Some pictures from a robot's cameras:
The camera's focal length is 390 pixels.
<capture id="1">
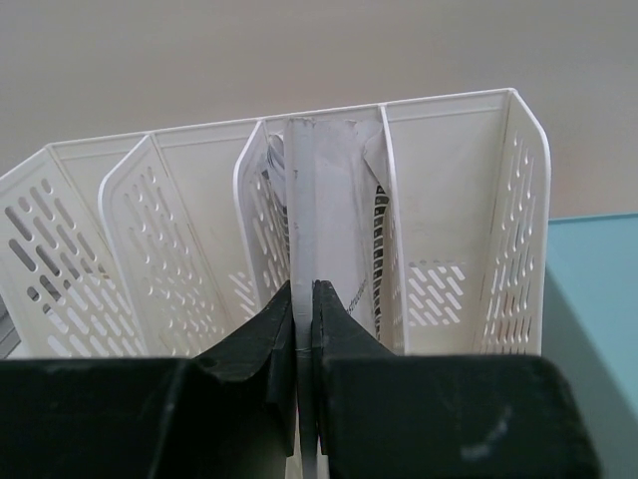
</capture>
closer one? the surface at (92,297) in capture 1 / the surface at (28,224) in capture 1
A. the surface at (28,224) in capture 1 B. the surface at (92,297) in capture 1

A

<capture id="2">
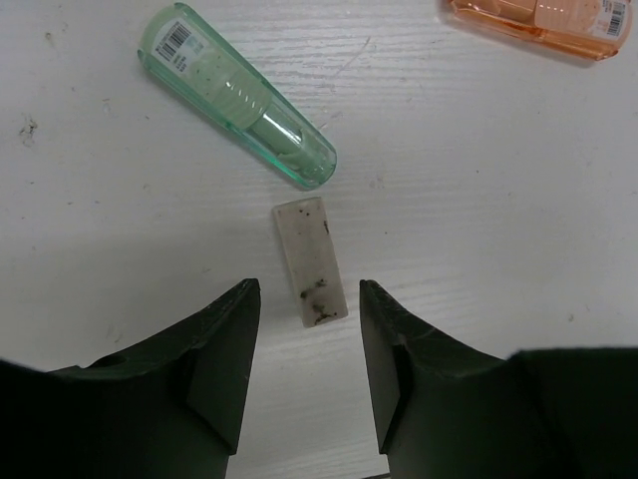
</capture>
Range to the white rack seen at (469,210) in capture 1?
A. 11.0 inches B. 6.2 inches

A

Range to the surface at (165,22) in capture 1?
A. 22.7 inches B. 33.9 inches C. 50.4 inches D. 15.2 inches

D

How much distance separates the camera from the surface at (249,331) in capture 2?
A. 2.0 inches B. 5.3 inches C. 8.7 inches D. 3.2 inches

B

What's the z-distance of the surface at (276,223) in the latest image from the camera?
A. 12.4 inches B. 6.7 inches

B

